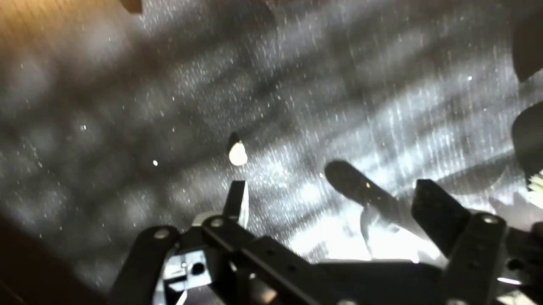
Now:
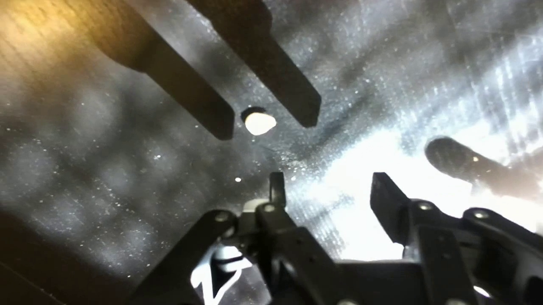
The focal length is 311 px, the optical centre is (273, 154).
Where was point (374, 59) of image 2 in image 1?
[286, 81]
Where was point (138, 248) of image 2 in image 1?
[53, 210]
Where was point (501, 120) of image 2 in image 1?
[391, 155]
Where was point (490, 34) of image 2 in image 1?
[384, 80]
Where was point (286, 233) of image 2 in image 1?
on the gripper
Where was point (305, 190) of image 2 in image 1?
[216, 185]
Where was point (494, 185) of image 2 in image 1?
[383, 212]
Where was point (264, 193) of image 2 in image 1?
[178, 180]
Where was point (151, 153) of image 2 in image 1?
[78, 124]
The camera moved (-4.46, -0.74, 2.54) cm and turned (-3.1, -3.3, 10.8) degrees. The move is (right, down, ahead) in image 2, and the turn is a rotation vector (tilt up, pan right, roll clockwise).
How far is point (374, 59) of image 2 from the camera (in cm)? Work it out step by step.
In image 1: (286, 81)
Lens distortion: small
With the camera's turn undone = (286, 81) rotated by (3.1, 3.3, -10.8) degrees = (288, 60)
Disparity in x = 288 - 374 = -86 px
Pixels from centre = 288 - 273 = 15 px
Depth = (focal length * move right - pixels from centre * move ahead) / disparity = (311 * (-4.46) - 15 * 2.54) / (-86) = (-1387.06 - 38.1) / (-86) = -1425.16 / (-86) = 16.6 cm
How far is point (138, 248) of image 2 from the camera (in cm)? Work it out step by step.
In image 1: (53, 210)
Lens distortion: small
With the camera's turn undone = (53, 210) rotated by (3.1, 3.3, -10.8) degrees = (93, 228)
Disparity in x = 93 - 138 = -45 px
Pixels from centre = 93 - 273 = -180 px
Depth = (focal length * move right - pixels from centre * move ahead) / disparity = (311 * (-4.46) - (-180) * 2.54) / (-45) = (-1387.06 - (-457.2)) / (-45) = -929.86 / (-45) = 20.7 cm
